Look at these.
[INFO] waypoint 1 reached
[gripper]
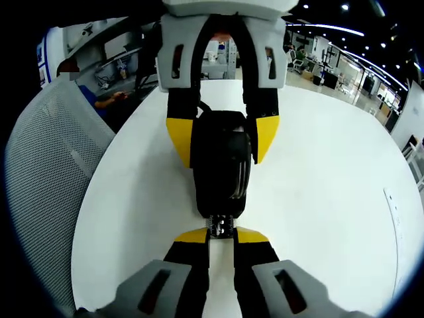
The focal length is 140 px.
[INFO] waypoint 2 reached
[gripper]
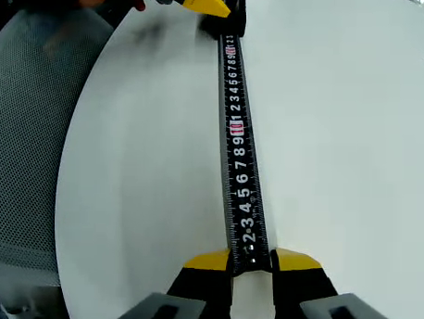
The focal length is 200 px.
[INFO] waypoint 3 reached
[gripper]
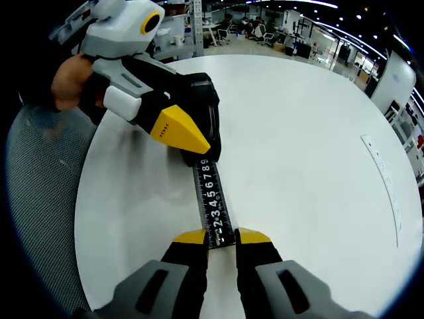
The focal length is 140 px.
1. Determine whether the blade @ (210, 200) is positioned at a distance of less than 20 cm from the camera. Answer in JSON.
{"estimate": true}
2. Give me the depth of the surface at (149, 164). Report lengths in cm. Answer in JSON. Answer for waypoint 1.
{"estimate_cm": 18.7}
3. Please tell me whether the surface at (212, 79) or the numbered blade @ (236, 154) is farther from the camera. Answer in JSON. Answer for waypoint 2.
{"estimate": "surface at (212, 79)"}
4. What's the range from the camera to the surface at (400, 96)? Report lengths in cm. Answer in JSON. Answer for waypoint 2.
{"estimate_cm": 14.1}
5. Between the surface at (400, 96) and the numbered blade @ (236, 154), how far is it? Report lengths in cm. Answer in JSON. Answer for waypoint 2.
{"estimate_cm": 21.2}
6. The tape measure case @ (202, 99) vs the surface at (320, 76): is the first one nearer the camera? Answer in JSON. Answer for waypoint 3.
{"estimate": true}
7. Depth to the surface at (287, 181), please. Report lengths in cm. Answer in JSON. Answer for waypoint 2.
{"estimate_cm": 13.8}
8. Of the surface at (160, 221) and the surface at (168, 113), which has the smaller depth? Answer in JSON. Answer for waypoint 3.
{"estimate": "surface at (168, 113)"}
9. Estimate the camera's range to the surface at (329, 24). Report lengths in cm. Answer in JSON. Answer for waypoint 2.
{"estimate_cm": 20.1}
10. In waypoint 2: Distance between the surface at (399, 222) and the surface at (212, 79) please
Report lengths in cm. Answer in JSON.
{"estimate_cm": 22.4}
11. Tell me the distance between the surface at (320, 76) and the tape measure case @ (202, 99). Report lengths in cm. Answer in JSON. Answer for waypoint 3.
{"estimate_cm": 58.7}
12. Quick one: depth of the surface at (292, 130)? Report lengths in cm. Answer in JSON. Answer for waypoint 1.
{"estimate_cm": 23.5}
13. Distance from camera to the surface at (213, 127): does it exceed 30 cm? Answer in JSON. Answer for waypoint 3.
{"estimate": false}
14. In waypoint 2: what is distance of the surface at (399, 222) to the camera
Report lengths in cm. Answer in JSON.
{"estimate_cm": 10.2}
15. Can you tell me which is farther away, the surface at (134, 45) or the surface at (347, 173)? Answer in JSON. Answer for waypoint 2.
{"estimate": "surface at (134, 45)"}
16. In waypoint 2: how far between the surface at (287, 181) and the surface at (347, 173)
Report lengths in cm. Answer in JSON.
{"estimate_cm": 5.2}
